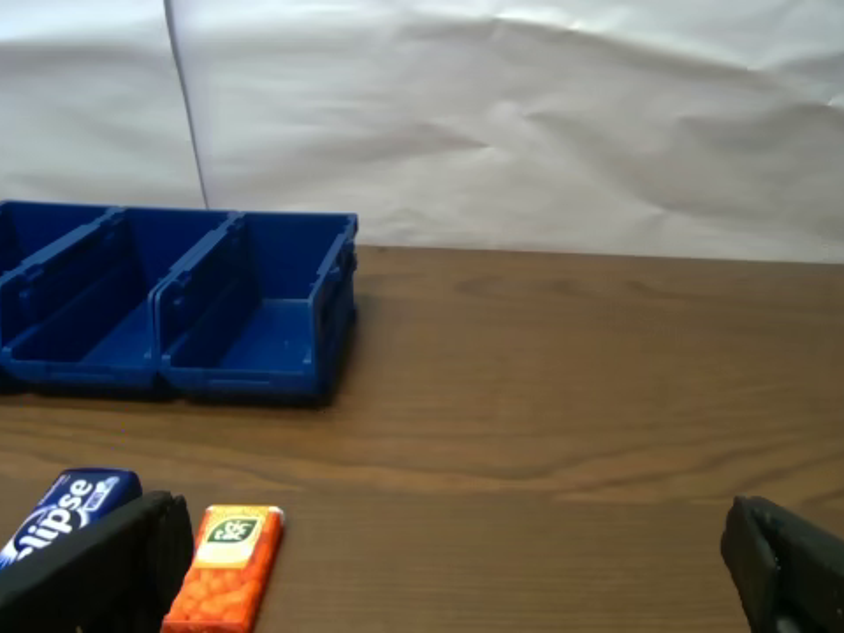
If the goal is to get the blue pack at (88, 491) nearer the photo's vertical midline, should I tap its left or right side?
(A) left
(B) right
A
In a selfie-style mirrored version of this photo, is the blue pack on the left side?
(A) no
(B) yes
A
